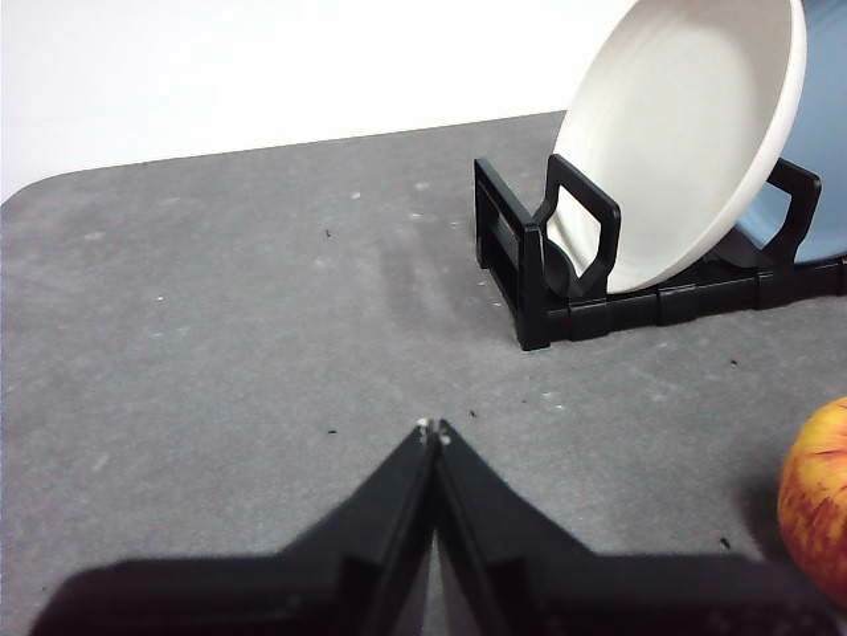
Q1. How far must you still advance to be level with the apple? Give it in inches. Leave out the unit.
A1. 2.3

Q2. From fingertips to the rack at pixel (553,304), what's the distance? Give it in inches. Leave out the unit.
A2. 9.9

Q3. Quick one: lateral offset from the jaws to the apple? Give it in inches.
A3. 4.8 right

Q4. is the gripper right of the light blue plate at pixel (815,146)
Write 1 for yes and 0 for no.
A4. 0

Q5. Could you estimate how far the light blue plate is from the camera? Give it in inches. Leave out the unit.
A5. 15.9

